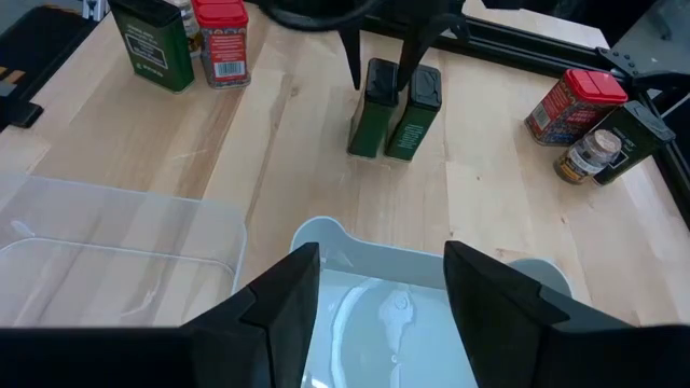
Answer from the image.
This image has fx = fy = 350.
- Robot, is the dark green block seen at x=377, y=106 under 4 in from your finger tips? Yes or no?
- No
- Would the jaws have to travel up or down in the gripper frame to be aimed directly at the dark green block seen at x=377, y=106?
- Up
